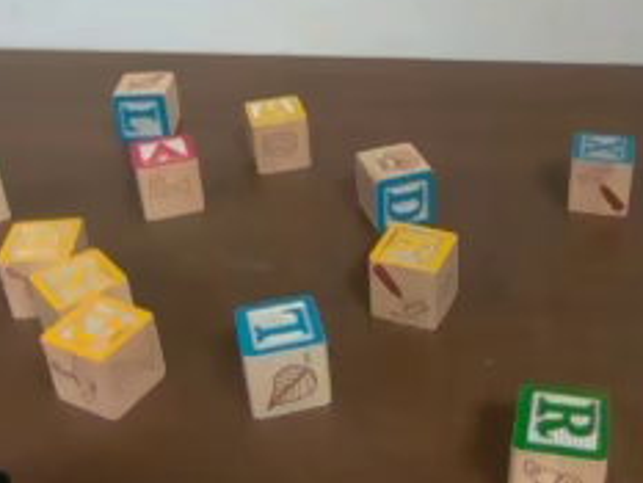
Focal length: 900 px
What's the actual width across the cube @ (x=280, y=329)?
about 3.0 centimetres
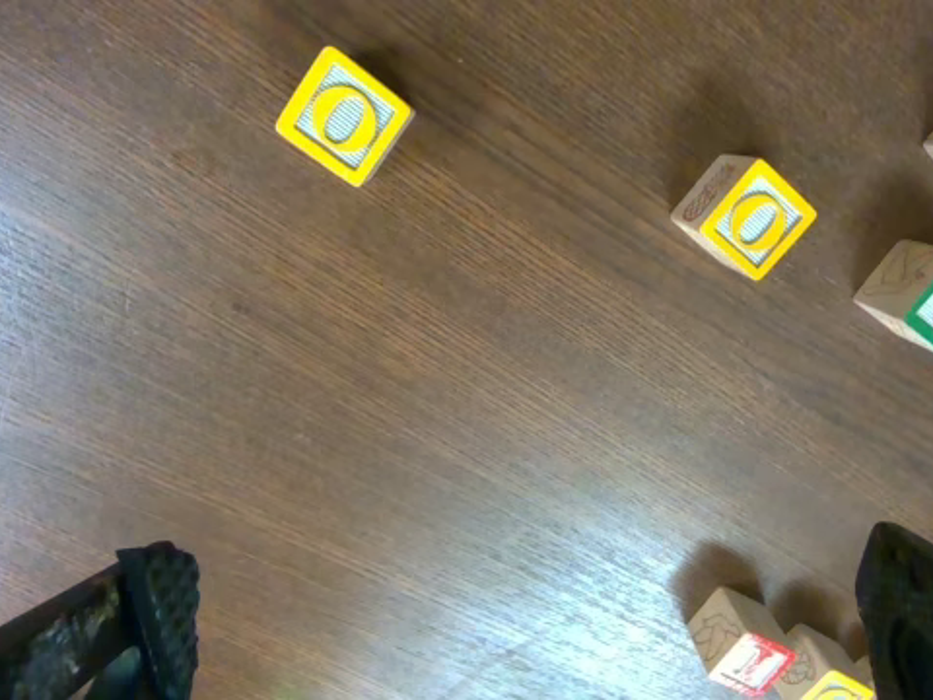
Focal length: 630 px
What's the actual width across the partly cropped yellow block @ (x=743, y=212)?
about 3.9 centimetres
